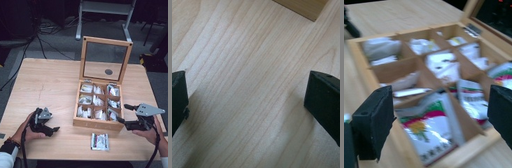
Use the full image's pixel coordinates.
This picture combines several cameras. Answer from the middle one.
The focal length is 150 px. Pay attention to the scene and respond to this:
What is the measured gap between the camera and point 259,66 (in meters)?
0.113

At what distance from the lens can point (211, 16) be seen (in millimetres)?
128

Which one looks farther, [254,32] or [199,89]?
[254,32]

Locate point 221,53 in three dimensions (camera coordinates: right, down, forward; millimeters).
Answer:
(-27, -23, 114)

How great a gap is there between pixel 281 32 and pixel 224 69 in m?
0.058

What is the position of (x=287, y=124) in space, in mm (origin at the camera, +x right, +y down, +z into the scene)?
(20, 26, 99)

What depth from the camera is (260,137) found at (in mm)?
94

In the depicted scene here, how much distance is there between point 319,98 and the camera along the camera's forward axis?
8.0 centimetres

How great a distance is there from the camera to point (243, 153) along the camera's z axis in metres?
0.089

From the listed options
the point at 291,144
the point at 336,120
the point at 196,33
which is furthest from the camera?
the point at 196,33

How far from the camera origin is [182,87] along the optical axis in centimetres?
7.8

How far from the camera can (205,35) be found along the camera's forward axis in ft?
0.391

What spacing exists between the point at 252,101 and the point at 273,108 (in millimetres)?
15

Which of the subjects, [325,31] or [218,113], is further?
[325,31]

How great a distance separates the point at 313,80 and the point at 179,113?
0.071 meters

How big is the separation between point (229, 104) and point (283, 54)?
57 millimetres

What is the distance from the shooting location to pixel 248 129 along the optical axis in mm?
95
